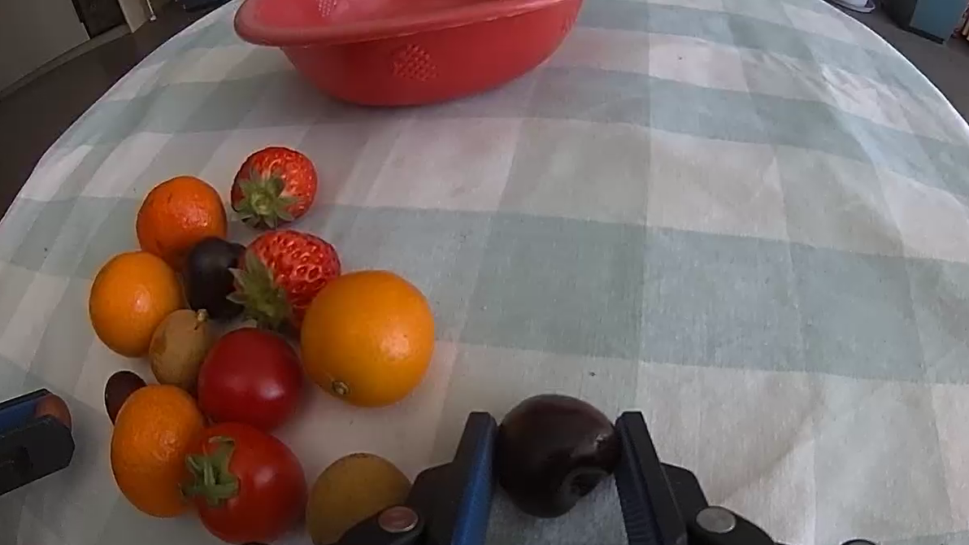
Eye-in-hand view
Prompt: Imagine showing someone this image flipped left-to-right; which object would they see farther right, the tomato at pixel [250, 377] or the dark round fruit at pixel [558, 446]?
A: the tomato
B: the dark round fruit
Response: A

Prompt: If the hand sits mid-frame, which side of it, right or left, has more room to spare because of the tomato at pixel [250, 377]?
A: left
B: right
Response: B

